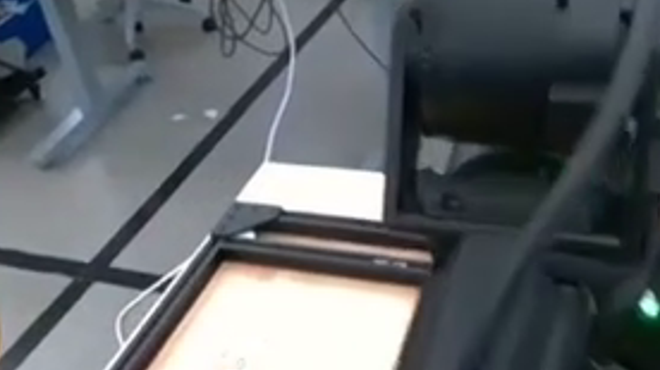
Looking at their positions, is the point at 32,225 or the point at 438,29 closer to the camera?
the point at 438,29

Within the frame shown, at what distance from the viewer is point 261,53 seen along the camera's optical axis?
11.136ft

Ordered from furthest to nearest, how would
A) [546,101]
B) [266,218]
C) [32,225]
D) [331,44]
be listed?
[331,44] > [32,225] > [266,218] > [546,101]

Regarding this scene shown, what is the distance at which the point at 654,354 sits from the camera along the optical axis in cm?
27.0

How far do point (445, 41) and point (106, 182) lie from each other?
2577 millimetres

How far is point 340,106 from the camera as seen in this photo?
2.90 meters

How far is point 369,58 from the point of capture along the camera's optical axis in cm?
320.0

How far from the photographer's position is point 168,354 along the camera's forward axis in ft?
2.35

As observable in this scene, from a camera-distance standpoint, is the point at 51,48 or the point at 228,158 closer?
the point at 228,158

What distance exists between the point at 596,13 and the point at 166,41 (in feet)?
11.64

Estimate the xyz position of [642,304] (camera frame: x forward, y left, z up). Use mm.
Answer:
(265, -110, -42)

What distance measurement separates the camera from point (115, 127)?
300.2cm

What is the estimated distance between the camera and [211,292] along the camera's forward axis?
787mm

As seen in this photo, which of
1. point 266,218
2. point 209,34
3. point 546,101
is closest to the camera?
point 546,101

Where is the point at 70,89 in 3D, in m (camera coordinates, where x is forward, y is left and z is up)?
(3.066, 0.992, 0.358)

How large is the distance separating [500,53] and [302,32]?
333.3 cm

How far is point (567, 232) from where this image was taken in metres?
0.22

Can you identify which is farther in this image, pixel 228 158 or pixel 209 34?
pixel 209 34

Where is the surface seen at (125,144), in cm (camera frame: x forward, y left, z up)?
(288.3, 74.1, 14.1)

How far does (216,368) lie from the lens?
69.3cm

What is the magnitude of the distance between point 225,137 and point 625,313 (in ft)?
8.57

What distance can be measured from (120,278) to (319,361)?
5.414ft

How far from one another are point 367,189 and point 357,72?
2.26 meters
